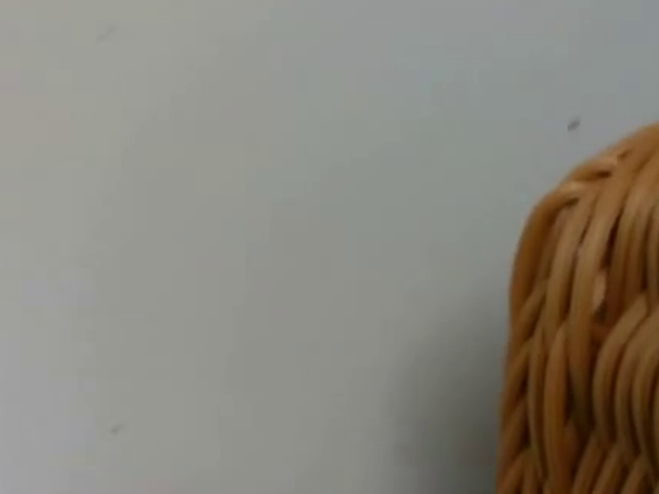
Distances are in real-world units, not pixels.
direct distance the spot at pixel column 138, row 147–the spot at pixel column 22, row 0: 0.03 m
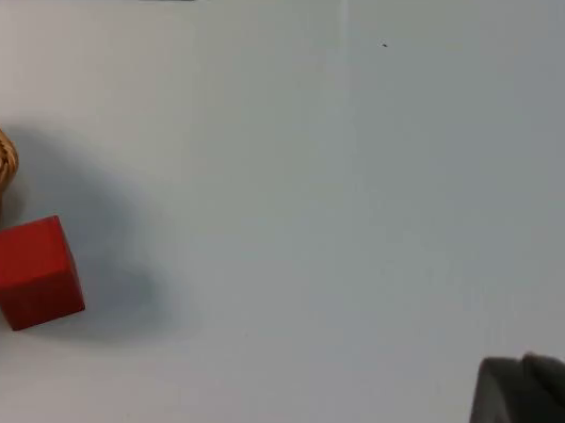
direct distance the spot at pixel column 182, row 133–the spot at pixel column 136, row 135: 0.04 m
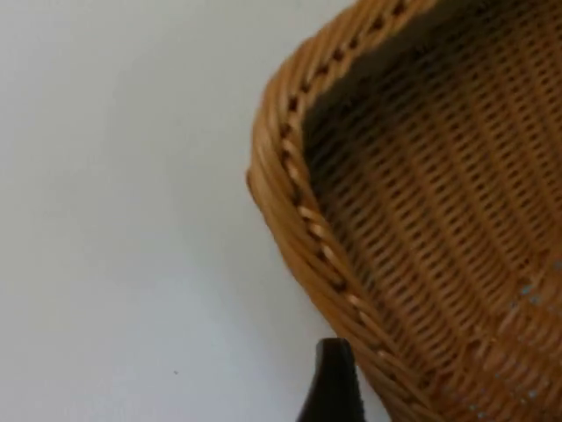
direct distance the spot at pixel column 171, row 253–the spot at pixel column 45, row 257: 0.04 m
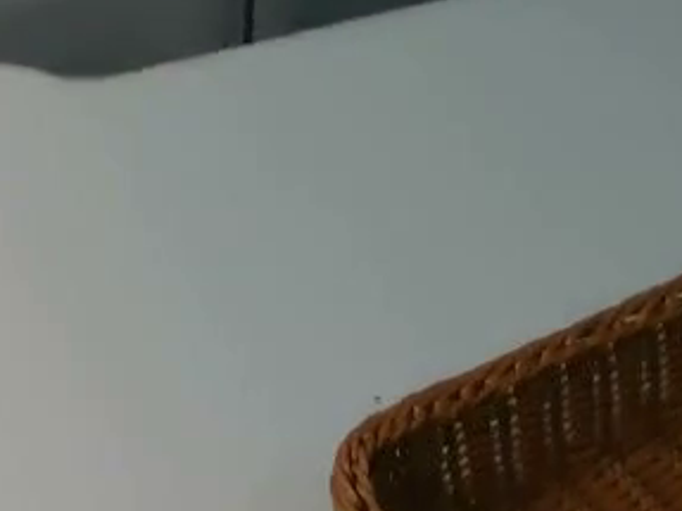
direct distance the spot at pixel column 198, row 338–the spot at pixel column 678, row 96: 0.29 m
